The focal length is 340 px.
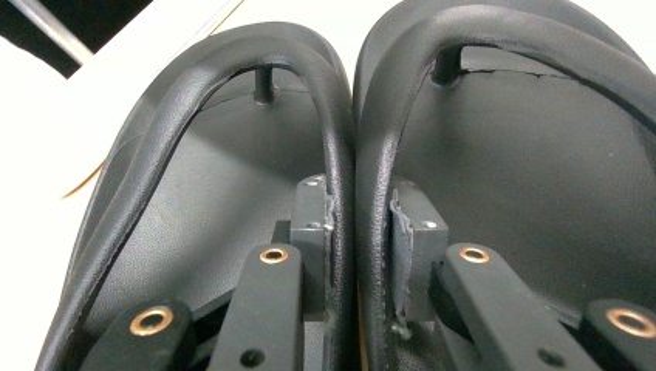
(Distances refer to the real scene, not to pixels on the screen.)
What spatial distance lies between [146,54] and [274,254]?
384 millimetres

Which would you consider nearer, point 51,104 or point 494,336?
point 494,336

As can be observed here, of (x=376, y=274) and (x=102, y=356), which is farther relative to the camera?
(x=376, y=274)

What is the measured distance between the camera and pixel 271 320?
55 mm

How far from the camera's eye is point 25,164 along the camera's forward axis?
1.059 feet

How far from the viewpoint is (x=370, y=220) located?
8.2 cm

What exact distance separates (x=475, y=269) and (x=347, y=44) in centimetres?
24.5

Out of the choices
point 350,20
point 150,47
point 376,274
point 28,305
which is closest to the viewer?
point 376,274

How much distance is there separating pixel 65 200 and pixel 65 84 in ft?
0.659

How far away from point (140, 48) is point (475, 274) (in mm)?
434

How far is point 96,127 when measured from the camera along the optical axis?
1.039 feet

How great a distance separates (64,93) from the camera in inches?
14.98

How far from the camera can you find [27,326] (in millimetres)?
213

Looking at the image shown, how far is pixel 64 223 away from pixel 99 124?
108mm

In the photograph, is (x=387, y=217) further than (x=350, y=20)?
No

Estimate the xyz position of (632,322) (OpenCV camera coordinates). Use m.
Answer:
(0.052, 0.023, 0.057)

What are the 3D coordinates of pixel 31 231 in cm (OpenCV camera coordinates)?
(-23.4, 3.6, 26.4)

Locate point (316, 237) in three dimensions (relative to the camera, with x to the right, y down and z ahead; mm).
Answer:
(-2, 12, 75)

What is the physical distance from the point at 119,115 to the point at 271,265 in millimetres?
320

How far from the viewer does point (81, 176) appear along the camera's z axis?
0.279 meters

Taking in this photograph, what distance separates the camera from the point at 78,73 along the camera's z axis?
15.65 inches

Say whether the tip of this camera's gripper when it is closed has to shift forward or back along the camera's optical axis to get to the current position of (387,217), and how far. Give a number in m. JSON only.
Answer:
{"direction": "back", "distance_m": 0.031}

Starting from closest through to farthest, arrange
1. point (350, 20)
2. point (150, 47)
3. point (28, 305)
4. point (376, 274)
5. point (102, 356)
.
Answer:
1. point (102, 356)
2. point (376, 274)
3. point (28, 305)
4. point (350, 20)
5. point (150, 47)

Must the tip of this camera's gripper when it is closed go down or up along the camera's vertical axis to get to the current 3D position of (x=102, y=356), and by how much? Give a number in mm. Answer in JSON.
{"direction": "down", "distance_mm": 19}

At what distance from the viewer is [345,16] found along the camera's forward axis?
0.960 feet

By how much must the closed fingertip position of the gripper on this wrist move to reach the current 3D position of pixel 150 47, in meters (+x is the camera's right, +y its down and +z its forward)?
(-0.206, -0.161, 0.262)

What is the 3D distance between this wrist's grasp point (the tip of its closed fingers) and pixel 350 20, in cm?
22.9
